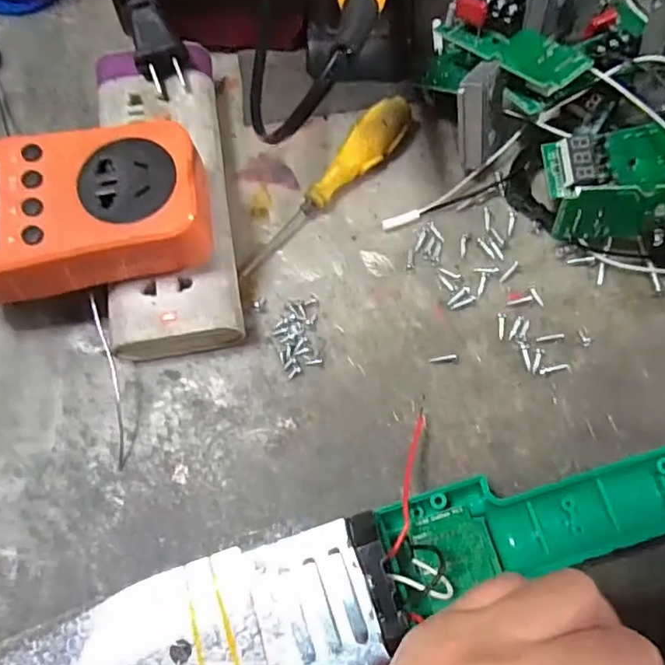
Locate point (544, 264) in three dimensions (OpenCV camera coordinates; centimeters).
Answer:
(11.6, -3.5, 29.8)

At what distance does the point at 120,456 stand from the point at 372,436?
12.3 cm

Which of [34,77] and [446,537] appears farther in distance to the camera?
[34,77]

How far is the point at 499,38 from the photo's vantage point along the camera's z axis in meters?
0.300

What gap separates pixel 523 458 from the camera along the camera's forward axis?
263mm

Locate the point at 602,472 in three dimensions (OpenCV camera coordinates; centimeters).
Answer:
(11.8, 6.2, 23.0)

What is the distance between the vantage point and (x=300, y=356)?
0.282 m

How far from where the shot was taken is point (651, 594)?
232mm

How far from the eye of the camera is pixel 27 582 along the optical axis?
24.9cm

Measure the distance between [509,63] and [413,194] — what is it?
0.079 m

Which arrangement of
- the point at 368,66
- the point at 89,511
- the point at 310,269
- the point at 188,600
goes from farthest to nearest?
1. the point at 368,66
2. the point at 310,269
3. the point at 89,511
4. the point at 188,600

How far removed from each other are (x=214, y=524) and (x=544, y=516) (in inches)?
5.88

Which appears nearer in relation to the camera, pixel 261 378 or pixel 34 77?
pixel 261 378

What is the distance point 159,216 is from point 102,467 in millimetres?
123

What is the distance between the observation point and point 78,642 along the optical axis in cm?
22.2

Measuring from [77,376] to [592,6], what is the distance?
34.8cm

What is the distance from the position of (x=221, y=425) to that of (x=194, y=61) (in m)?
0.200

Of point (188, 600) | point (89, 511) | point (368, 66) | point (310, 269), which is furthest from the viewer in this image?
point (368, 66)

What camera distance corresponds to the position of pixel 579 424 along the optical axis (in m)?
0.267

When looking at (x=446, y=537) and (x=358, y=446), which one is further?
(x=358, y=446)

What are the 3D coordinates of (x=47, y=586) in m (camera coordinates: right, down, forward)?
(-0.129, 0.117, 0.249)

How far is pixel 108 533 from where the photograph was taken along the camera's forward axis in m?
0.257

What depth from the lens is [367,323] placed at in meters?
0.290
